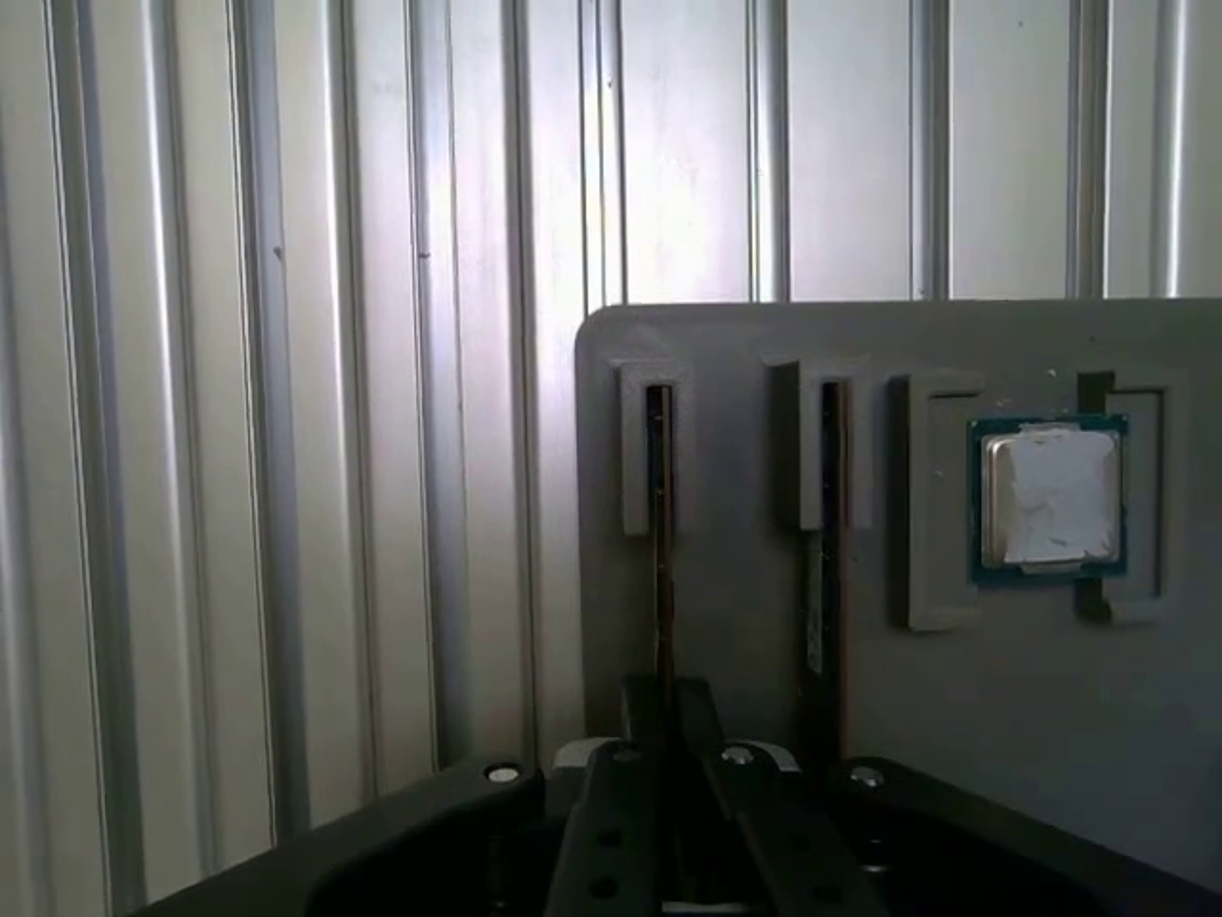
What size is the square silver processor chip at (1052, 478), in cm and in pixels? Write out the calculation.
Physical span ~ 3.2 cm
Edges: (1052, 425), (1052, 570)
Span in pixels = 570 - 425 = 145 px
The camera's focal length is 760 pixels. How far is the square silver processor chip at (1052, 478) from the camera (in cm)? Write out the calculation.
Depth = focal length * physical span / span in pixels = 760 * 3.2 / 145 = 16.8 cm
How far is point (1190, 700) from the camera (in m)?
0.181
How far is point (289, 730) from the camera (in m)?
0.181
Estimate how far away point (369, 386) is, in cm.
17.7
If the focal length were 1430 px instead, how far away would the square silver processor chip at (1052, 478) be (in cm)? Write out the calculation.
Depth = focal length * physical span / span in pixels = 1430 * 3.2 / 145 = 31.6 cm
